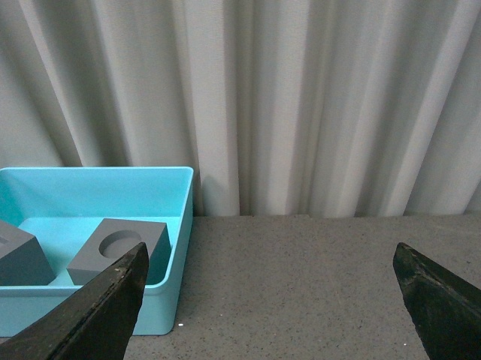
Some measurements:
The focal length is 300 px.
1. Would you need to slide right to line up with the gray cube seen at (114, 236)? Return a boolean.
false
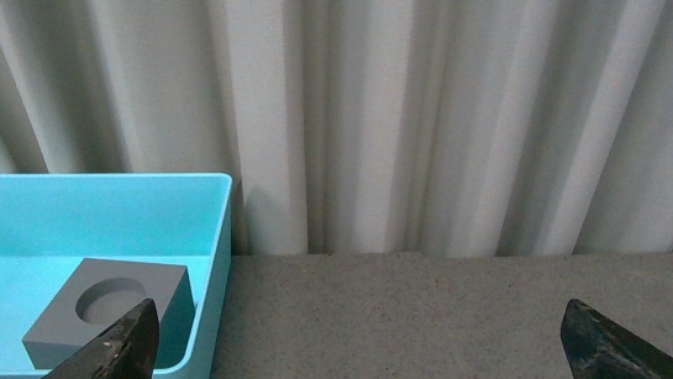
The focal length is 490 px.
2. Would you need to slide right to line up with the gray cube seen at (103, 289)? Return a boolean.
false
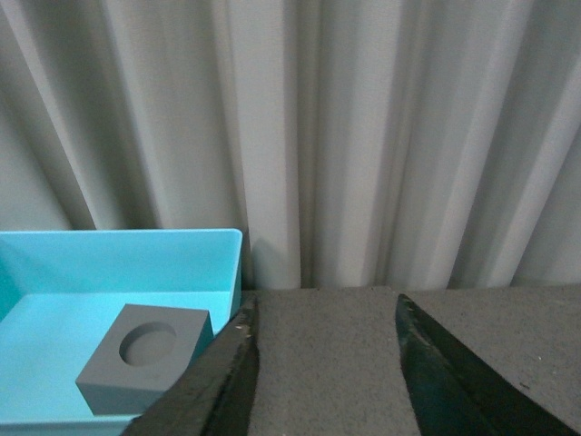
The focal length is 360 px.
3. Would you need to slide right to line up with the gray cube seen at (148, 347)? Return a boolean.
false
